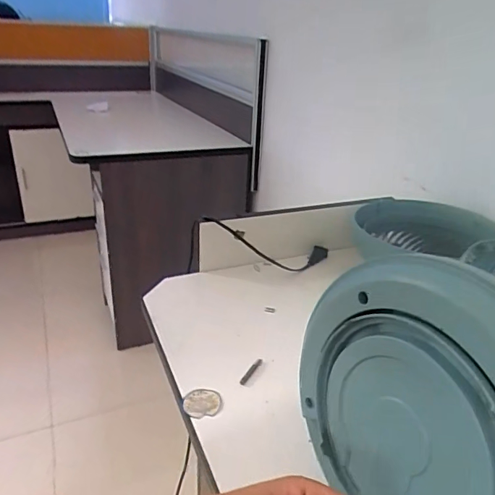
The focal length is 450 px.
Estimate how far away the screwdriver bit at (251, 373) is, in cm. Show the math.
Edges: (261, 359), (240, 384)
Physical size ≈ 4.0 cm
Apparent size = √((261 − 240)² + (384 − 359)²) = 33 px
Depth = focal length × physical size / apparent size = 450 × 4.0 / 33 = 54.5 cm
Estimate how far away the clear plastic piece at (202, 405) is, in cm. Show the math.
Edges: (182, 403), (223, 403)
Physical size ≈ 4.7 cm
Apparent size = 223 − 182 = 41 px
Depth = focal length × physical size / apparent size = 450 × 4.7 / 41 = 51.6 cm
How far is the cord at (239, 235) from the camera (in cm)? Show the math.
Edges: (190, 251), (328, 249)
Physical size ≈ 24.8 cm
Apparent size = √((328 − 190)² + (251 − 249)²) = 138 px
Depth = focal length × physical size / apparent size = 450 × 24.8 / 138 = 80.9 cm
